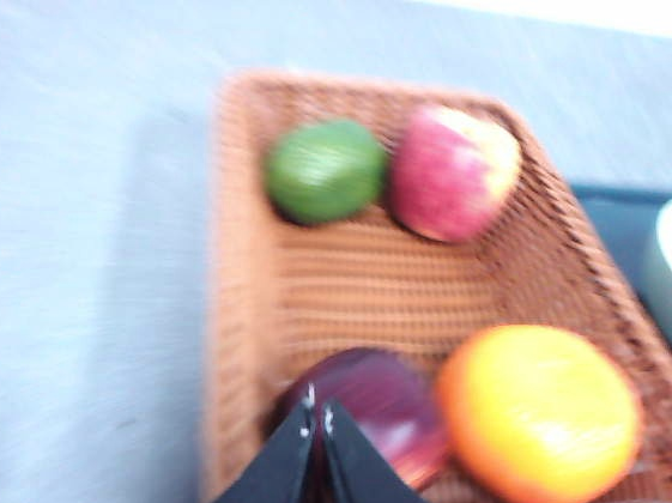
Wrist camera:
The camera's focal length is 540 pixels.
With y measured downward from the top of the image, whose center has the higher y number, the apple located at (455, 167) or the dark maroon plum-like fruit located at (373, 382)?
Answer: the dark maroon plum-like fruit
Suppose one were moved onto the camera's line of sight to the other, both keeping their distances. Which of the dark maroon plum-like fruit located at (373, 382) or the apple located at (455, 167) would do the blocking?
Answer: the dark maroon plum-like fruit
